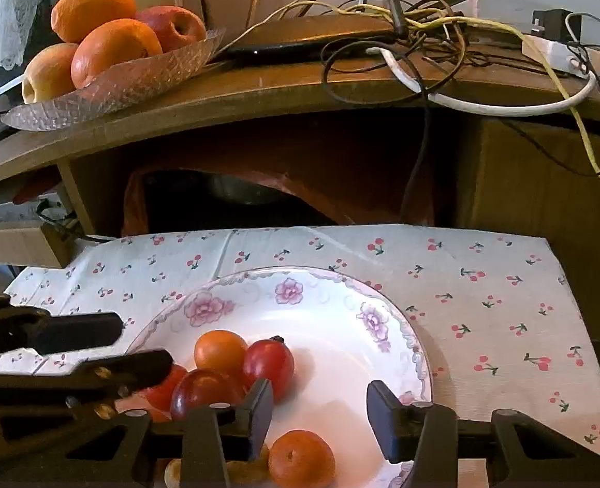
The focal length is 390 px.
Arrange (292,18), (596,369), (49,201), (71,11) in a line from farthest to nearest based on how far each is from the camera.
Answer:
(292,18) → (49,201) → (71,11) → (596,369)

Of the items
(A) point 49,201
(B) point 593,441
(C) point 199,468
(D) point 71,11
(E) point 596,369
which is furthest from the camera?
(A) point 49,201

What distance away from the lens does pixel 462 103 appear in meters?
0.24

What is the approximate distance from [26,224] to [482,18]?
0.66 meters

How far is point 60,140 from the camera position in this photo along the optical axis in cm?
30.3

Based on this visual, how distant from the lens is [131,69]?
0.26 m

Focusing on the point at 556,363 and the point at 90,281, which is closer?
the point at 556,363

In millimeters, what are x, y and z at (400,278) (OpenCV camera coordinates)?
(73, 24, 273)

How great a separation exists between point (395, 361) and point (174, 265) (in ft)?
0.73

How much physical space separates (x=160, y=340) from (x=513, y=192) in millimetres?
293

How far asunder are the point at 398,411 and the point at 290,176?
0.29 metres

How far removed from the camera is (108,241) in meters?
0.39

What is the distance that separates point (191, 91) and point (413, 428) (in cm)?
31.1

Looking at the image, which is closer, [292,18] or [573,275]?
[573,275]

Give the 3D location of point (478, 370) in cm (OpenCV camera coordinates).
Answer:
(10.6, 7.3, 20.1)

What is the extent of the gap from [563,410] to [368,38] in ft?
1.16

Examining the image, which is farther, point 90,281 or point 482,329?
point 90,281

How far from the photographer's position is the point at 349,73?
0.28 meters

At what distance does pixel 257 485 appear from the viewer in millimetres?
165

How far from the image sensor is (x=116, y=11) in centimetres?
31.0

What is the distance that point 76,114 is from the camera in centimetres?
29.2

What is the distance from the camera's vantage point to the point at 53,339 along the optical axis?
153 millimetres

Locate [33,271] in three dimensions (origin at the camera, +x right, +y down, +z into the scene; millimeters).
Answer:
(-319, 21, 380)
